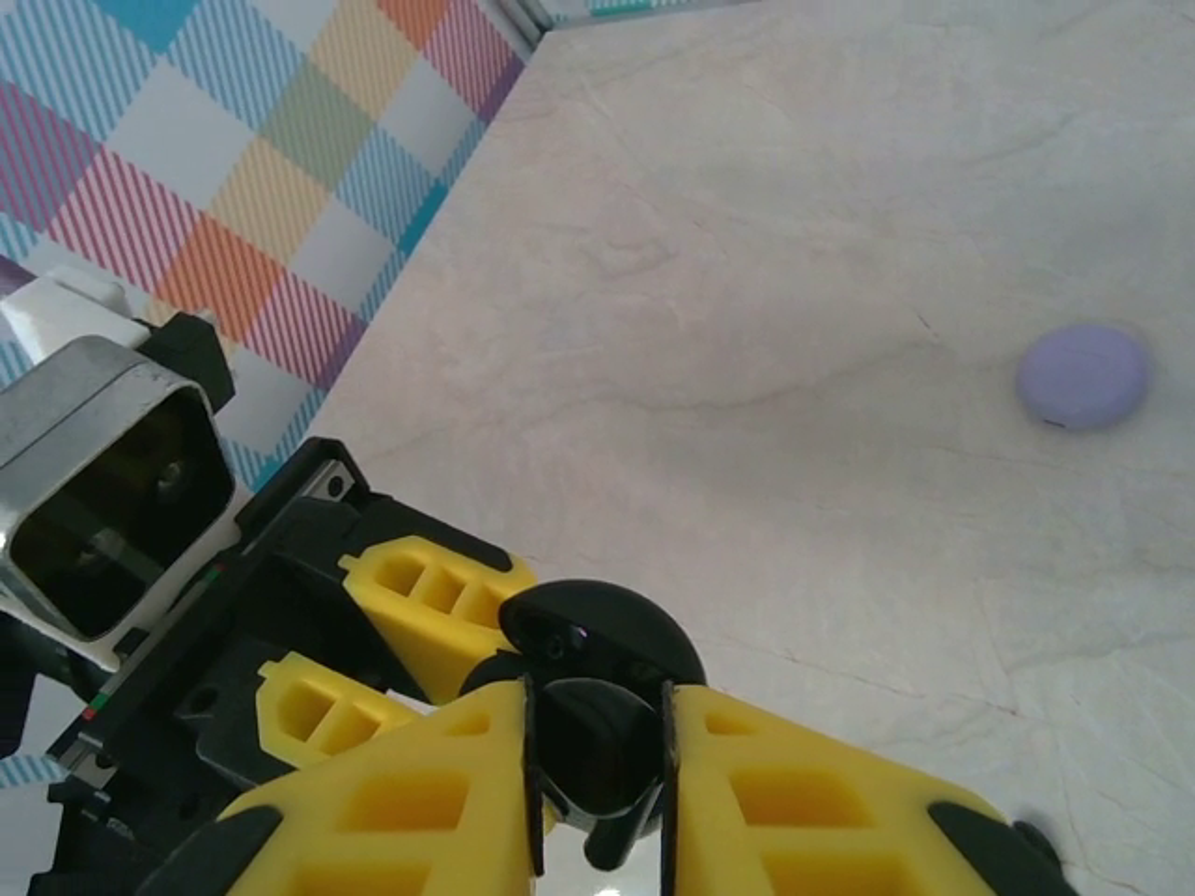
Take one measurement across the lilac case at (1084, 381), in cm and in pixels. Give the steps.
Physical span ≈ 5.0 cm
Edges: (1084, 323), (1084, 430)
Span in the image = 430 - 323 = 107 px
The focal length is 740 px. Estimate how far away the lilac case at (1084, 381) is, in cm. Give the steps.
Distance = focal length · physical span / span in the image = 740 · 5.0 / 107 = 34.6 cm
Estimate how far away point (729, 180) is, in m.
0.526
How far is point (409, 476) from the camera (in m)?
0.594
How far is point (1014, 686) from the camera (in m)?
0.307
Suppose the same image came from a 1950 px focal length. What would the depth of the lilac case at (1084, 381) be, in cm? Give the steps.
Distance = focal length · physical span / span in the image = 1950 · 5.0 / 107 = 91.1 cm
